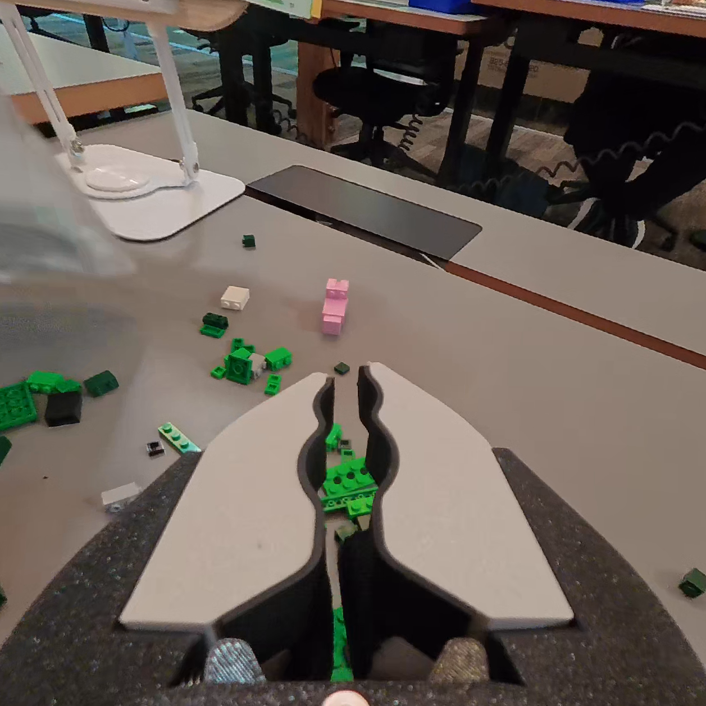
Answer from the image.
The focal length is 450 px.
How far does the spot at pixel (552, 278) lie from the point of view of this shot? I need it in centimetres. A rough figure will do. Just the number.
43

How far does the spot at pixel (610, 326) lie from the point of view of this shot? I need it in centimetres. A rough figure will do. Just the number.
38

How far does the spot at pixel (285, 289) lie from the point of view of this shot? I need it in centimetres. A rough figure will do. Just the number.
39

